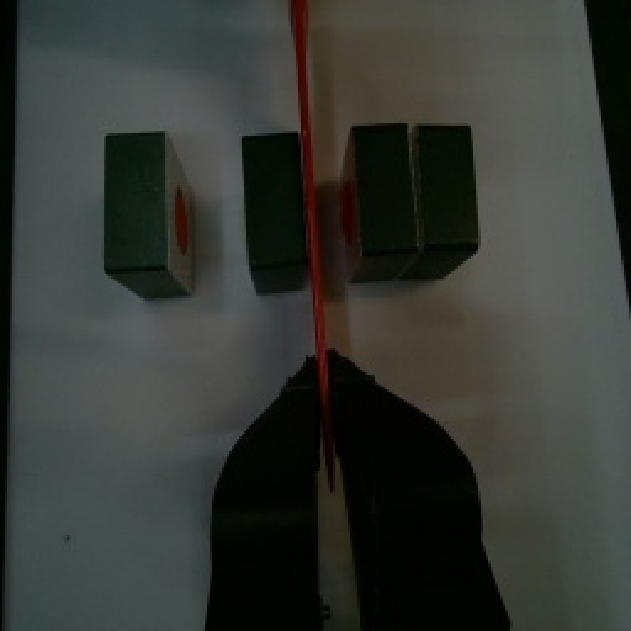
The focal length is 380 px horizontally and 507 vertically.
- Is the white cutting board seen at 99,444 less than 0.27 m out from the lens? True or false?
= True
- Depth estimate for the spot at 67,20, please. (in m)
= 0.155
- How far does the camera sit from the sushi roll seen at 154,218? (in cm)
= 11.6
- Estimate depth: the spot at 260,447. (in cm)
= 8.5
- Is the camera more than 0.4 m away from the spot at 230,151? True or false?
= False
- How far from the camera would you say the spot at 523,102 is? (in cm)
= 16.6
